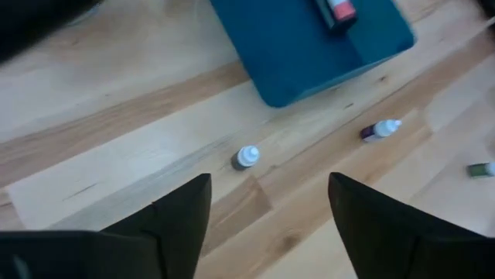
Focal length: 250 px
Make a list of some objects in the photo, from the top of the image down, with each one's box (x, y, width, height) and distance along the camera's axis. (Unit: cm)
1. blue plastic bin: [211, 0, 204, 107]; 31.0 cm
2. small white-capped bottle: [360, 119, 42, 24]; 27.9 cm
3. small white-capped bottle: [231, 146, 29, 24]; 21.6 cm

